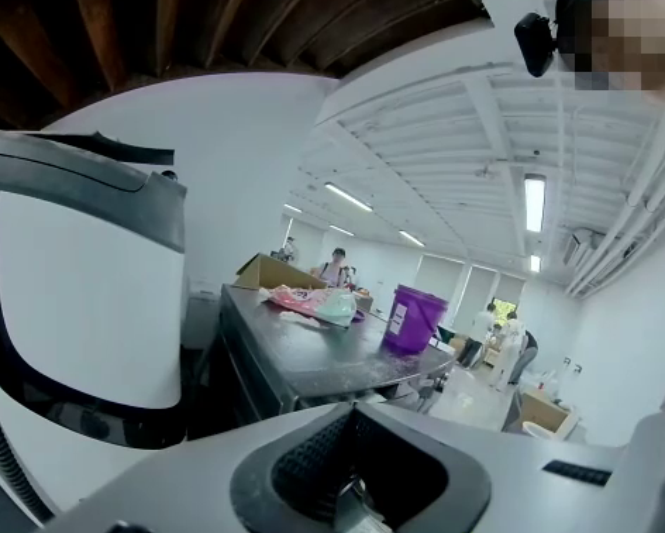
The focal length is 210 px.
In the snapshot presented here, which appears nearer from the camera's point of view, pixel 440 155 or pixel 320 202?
pixel 440 155

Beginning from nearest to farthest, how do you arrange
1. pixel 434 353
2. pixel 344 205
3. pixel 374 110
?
pixel 434 353
pixel 374 110
pixel 344 205

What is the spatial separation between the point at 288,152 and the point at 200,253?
0.95 m

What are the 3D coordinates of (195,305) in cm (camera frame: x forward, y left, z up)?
(100.7, 71.9, -18.3)

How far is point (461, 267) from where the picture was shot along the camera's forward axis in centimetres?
388.5

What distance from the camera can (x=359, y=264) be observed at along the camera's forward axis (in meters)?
4.42

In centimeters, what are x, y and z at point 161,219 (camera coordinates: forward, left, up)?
(26.1, 24.0, 7.3)

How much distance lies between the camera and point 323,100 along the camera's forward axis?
1.58 meters

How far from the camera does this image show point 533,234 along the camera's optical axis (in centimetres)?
245.0

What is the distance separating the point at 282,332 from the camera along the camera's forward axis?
0.41 m

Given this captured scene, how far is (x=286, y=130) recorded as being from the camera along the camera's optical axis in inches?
58.22

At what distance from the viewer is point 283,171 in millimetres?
1578

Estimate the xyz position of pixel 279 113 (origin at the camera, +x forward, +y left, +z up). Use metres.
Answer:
(1.391, 0.382, 1.102)

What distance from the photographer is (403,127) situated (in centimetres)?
197.3

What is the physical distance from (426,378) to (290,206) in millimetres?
4285

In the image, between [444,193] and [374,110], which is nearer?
[374,110]

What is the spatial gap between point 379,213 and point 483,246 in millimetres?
2230

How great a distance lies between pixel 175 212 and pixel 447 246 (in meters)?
4.58

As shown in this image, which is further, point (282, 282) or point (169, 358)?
point (282, 282)

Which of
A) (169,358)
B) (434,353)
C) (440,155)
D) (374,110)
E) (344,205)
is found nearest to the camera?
(169,358)

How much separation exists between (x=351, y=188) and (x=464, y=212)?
1.94 m

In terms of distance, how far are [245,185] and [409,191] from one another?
2.50m

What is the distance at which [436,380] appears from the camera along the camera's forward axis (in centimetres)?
46.8
